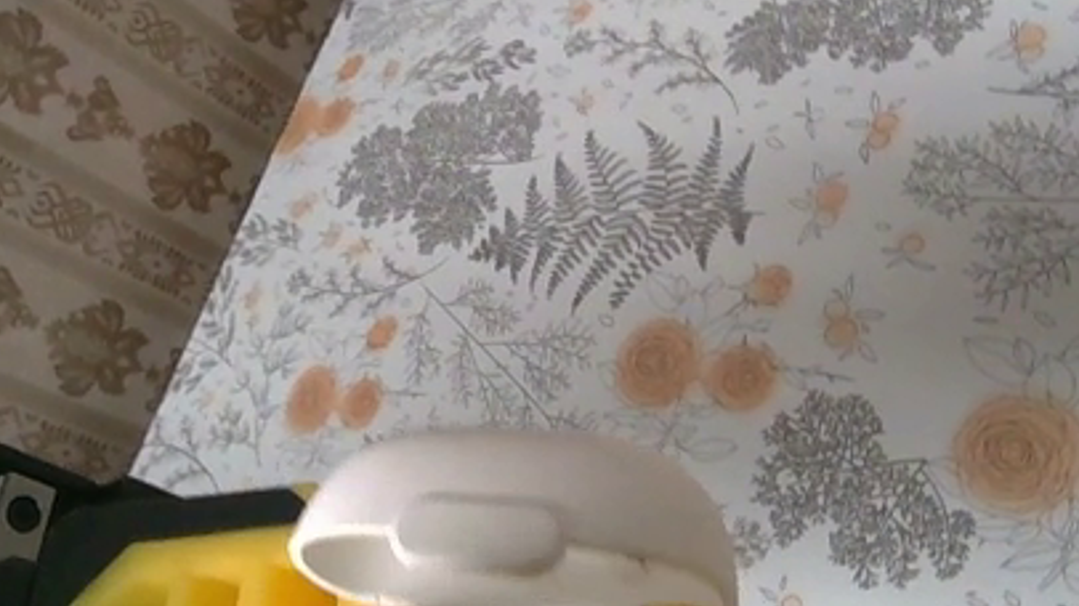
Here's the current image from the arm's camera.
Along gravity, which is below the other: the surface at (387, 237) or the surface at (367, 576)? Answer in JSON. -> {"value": "surface at (387, 237)"}
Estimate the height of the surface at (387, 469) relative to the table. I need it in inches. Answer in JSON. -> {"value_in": 11.0}
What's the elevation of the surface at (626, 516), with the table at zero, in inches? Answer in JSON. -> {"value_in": 10.6}
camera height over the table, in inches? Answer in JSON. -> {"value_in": 13.8}
